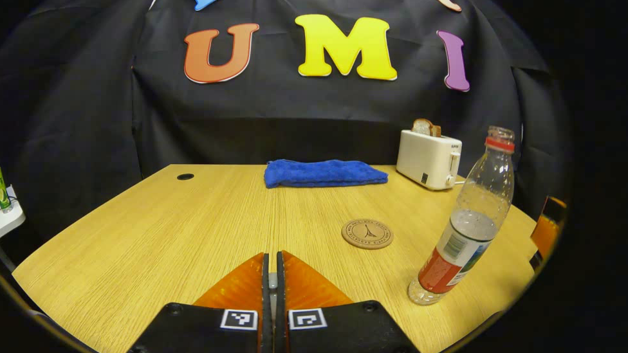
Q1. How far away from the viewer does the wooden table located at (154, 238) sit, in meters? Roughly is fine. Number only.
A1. 0.26

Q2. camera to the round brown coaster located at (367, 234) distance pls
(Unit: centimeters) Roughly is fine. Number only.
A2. 33

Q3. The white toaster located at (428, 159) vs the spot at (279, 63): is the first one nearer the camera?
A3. yes

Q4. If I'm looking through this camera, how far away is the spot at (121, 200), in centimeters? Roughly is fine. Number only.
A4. 35

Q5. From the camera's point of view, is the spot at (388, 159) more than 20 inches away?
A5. yes

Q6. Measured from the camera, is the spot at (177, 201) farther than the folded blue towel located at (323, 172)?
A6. no

